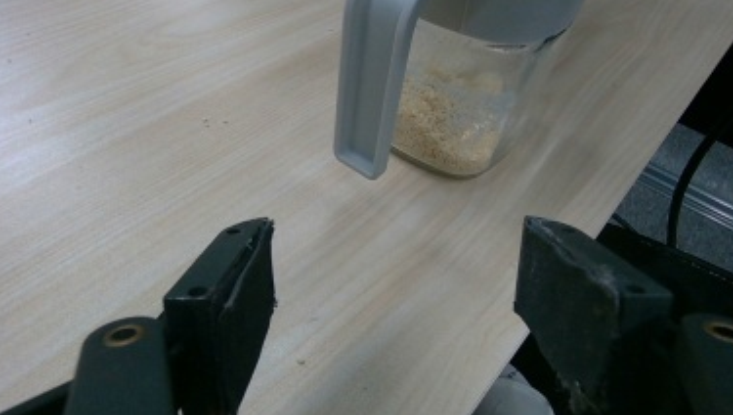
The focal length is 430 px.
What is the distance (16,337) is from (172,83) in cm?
14.2

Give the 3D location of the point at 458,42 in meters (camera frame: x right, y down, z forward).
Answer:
(0.031, -0.057, 0.146)

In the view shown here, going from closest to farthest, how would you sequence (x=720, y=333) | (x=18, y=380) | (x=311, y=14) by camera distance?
(x=720, y=333) → (x=18, y=380) → (x=311, y=14)

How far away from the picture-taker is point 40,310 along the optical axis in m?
0.143

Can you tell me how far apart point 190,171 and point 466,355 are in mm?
138

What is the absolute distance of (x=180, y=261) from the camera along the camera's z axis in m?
0.159

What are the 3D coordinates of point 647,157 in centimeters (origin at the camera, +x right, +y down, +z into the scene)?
(14.3, -2.5, 21.6)

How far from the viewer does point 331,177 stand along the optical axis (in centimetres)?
19.2

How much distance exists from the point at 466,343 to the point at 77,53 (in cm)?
25.5

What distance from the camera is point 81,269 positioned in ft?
0.505

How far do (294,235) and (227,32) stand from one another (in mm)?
161

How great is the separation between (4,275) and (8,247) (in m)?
0.013

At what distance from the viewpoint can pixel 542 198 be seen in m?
0.192

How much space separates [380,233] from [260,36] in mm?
163

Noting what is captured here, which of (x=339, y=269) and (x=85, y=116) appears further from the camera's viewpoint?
(x=85, y=116)

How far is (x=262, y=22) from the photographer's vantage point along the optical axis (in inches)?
10.75

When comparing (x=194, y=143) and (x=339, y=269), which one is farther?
(x=194, y=143)

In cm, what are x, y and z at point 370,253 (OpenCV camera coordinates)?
(0.1, 1.8, 16.7)

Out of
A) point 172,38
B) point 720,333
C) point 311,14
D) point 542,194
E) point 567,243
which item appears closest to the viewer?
point 720,333

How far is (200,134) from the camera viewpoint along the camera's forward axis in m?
0.203

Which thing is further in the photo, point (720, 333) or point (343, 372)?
point (343, 372)

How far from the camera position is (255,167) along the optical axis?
19.2 centimetres

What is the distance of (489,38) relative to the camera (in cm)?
14.0
